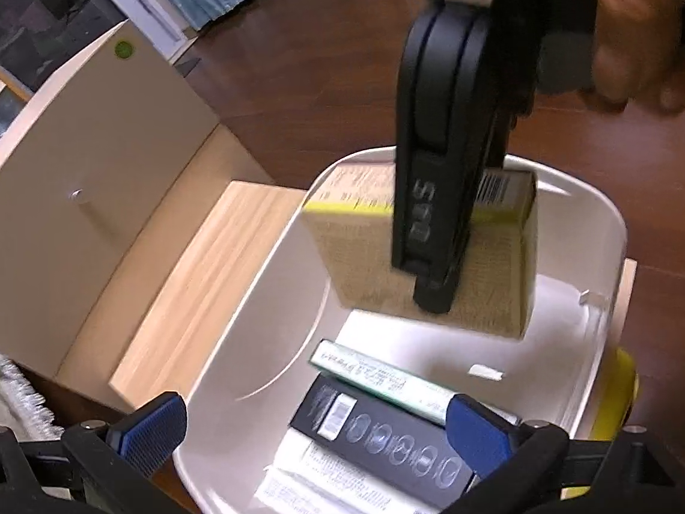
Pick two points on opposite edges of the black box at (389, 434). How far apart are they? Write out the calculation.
Real size ≈ 4.3 cm
Endpoints: (369, 472), (403, 410)
Size in the image = √((403 - 369)² + (472 - 410)²) = 71 px
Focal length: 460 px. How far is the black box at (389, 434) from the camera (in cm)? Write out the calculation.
Distance from the camera = focal length × real size / size in the image = 460 × 4.3 / 71 = 27.9 cm
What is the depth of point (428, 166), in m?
0.11
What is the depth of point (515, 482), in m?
0.07
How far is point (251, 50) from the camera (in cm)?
154.1
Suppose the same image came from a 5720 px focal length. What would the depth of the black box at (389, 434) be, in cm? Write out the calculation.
Distance from the camera = focal length × real size / size in the image = 5720 × 4.3 / 71 = 346.4 cm
